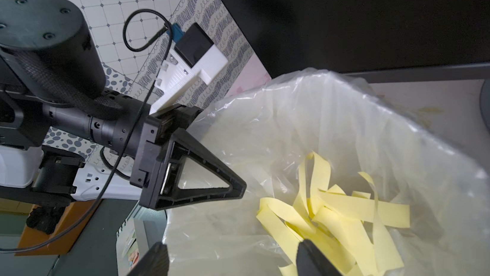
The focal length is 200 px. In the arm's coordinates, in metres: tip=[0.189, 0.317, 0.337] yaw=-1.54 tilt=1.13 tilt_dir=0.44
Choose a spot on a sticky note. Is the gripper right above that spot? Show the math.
Sticky note: pixel (289, 271)
Spot straight below the gripper: (328, 259)
Gap right in the picture ≈ -0.038 m
Gap up in the picture ≈ -0.011 m
Picture right, in the arm's axes = (cos(yaw), sin(yaw)) = (cos(-1.54), sin(-1.54)) = (0.031, -1.000)
Picture up, in the arm's axes = (-sin(yaw), cos(yaw)) = (1.000, 0.031)
Move = gap right × picture right + gap up × picture up = -0.038 × (0.031, -1.000) + (-0.011) × (1.000, 0.031) = (-0.012, 0.038) m
Target = tip + move = (0.189, 0.317) + (-0.012, 0.038) = (0.177, 0.355) m
Length of the move = √((-0.012)² + 0.038²) = 0.040 m
Lined up (within 0.02 m)? 0.040 ≥ 0.02, so no
